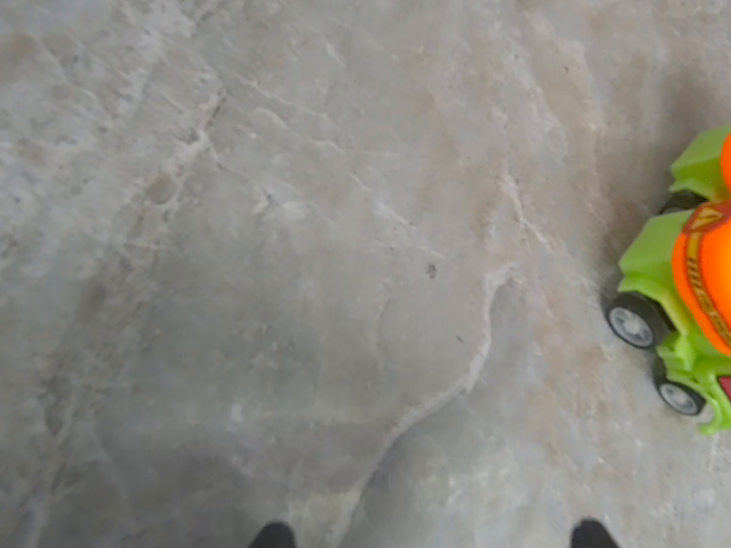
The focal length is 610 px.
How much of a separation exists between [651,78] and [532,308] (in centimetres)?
7.3

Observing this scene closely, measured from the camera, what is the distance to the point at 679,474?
0.491 feet

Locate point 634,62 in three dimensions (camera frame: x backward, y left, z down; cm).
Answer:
(-15.3, -7.3, -5.3)

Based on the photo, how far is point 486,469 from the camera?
0.421ft

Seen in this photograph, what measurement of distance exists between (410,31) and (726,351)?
0.307ft

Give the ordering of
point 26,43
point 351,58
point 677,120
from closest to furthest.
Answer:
1. point 26,43
2. point 351,58
3. point 677,120

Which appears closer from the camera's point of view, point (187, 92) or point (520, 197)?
point (187, 92)

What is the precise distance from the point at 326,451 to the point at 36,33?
3.22 inches

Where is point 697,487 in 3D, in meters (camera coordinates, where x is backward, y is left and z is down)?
(-0.152, -0.085, 0.050)

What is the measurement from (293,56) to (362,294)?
0.148 ft

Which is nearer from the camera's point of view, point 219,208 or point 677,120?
point 219,208

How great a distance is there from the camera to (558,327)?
5.42 inches

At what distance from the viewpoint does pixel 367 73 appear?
0.12m

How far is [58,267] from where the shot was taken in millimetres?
101

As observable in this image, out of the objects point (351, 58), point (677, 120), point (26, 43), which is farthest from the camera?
point (677, 120)

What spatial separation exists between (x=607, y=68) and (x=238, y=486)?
124 mm

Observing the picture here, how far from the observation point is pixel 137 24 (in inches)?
4.21

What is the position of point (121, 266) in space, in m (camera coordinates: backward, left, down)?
(-0.105, 0.039, -0.002)

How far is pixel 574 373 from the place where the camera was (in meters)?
0.14

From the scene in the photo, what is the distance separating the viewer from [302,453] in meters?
0.12

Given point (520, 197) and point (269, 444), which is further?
point (520, 197)

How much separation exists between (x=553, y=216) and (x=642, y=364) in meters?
0.04

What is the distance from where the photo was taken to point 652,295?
0.13 metres
